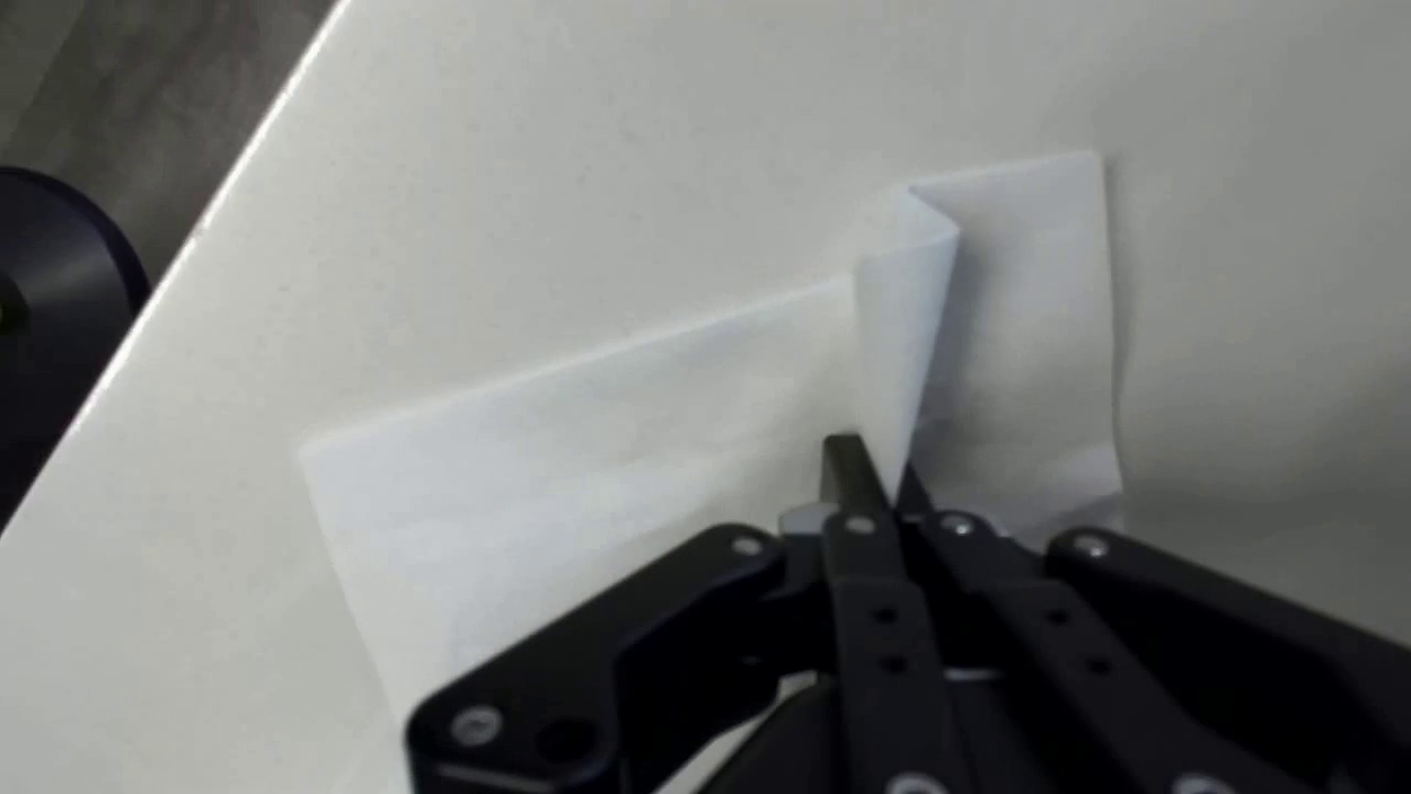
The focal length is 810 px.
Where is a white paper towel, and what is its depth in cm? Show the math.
Position in the image: (512, 492)
Opposite edges: (329, 546), (1110, 313)
Apparent size = √((1110 - 329)² + (546 - 313)²) = 815 px
Physical size ≈ 17.6 cm
Depth = focal length · physical size / apparent size = 810 · 17.6 / 815 = 17.5 cm
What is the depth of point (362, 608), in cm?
18.8
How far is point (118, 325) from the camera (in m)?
1.167
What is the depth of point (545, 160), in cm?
16.1
